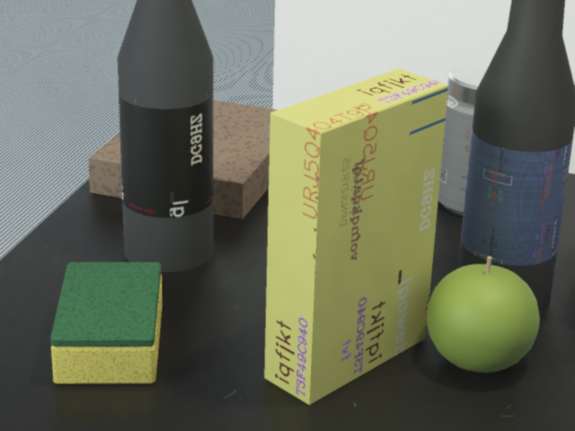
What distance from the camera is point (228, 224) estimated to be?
883mm

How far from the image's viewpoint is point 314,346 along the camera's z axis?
0.68m

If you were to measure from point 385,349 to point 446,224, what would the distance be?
189 millimetres

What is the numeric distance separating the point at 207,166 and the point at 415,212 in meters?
0.16

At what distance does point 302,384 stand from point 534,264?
170 millimetres

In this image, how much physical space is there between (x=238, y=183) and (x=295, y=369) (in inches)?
8.65

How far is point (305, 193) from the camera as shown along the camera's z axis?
2.098ft

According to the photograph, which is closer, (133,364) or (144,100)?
(133,364)

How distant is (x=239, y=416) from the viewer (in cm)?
68.1

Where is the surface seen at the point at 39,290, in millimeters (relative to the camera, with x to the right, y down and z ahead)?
(-157, 48, 795)

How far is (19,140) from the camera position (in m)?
3.04

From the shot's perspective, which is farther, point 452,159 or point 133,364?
point 452,159

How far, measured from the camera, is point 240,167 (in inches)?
35.43

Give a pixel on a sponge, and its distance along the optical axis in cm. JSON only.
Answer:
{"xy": [108, 323], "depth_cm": 70.3}

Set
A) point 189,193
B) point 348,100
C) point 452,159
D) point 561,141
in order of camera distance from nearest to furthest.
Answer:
1. point 348,100
2. point 561,141
3. point 189,193
4. point 452,159

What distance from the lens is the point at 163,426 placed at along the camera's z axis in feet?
2.20

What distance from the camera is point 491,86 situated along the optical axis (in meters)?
0.72

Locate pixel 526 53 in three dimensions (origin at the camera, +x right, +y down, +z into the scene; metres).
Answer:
(0.136, -0.092, 0.710)
